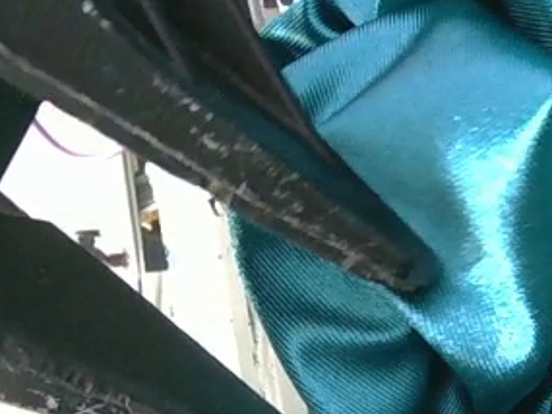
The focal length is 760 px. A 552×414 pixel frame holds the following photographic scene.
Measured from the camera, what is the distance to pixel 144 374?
11.1 centimetres

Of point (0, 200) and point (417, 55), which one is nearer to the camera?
point (417, 55)

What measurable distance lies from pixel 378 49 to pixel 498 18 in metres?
0.018

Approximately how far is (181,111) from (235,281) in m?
0.295

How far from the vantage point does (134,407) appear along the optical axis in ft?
0.343

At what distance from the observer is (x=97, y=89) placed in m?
0.088

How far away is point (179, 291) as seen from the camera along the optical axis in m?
0.718

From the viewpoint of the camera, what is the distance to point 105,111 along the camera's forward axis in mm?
89

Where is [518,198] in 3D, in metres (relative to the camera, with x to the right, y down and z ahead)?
(0.031, -0.001, 0.096)

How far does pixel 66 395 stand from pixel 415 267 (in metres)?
0.049

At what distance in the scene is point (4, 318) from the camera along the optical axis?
0.347 feet

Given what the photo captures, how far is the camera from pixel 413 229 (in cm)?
10.6

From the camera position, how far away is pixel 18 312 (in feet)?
0.358

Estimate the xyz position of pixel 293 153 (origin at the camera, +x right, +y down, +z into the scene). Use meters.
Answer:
(0.002, -0.006, 0.095)

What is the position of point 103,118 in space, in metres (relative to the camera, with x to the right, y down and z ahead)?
(-0.018, -0.009, 0.089)

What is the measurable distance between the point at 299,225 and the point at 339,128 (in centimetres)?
2.7

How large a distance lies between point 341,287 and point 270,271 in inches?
0.47

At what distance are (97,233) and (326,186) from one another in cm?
256.9

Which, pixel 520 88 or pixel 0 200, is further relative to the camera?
pixel 0 200

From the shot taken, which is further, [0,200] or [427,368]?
[0,200]

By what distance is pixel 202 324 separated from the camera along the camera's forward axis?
1.822ft
